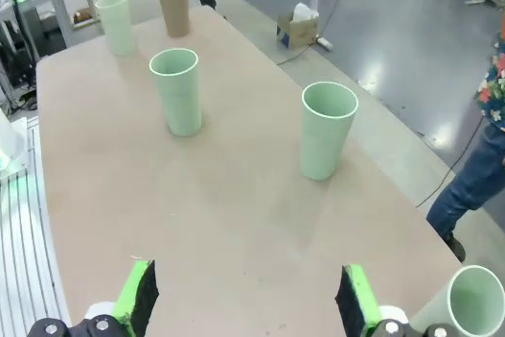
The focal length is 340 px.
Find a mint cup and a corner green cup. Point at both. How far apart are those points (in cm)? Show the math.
Mint cup: at (331, 104), depth ~ 54.6 cm
Corner green cup: at (174, 76), depth ~ 56.9 cm
Gap across the image ~ 26.6 cm
Depth gap = 56.9 - 54.6 = 2.3 cm
Straight-line distance = sqrt(gap across the image**2 + depth gap**2) = sqrt(26.6**2 + 2.3**2) = 26.7 cm
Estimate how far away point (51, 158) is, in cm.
68.5
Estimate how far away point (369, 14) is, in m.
2.879
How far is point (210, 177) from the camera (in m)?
0.626
